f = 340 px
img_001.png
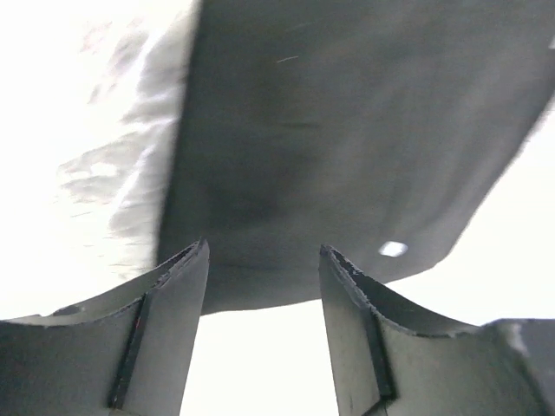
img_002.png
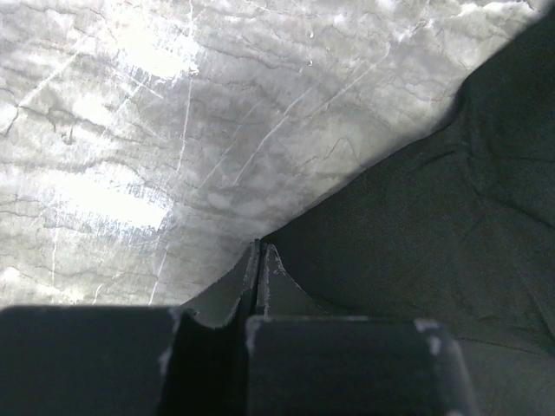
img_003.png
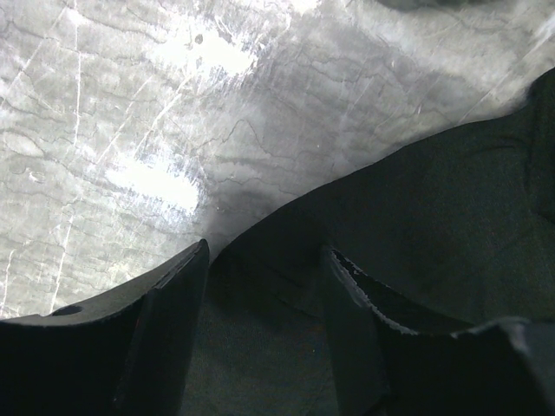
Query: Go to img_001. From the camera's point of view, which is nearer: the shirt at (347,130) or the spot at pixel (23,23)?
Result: spot at pixel (23,23)
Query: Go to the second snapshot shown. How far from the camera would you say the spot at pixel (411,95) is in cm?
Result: 14.3
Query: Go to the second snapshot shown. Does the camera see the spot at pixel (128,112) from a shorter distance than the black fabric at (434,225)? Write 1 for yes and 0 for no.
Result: 1
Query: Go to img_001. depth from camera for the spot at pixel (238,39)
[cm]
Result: 14.3
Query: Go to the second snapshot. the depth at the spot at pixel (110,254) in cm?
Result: 14.3
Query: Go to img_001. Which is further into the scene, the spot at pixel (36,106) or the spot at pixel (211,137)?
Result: spot at pixel (211,137)
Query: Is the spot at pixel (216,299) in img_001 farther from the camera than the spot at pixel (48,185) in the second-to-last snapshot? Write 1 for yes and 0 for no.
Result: 1
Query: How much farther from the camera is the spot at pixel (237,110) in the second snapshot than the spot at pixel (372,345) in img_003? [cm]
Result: 6.4
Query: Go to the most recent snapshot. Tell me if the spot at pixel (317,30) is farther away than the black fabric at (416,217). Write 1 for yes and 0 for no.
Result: 0
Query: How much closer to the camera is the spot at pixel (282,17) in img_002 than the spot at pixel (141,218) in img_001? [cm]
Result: 3.7
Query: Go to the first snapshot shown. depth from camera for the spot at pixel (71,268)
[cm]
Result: 15.8
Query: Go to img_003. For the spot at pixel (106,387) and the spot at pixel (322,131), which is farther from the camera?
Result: spot at pixel (322,131)
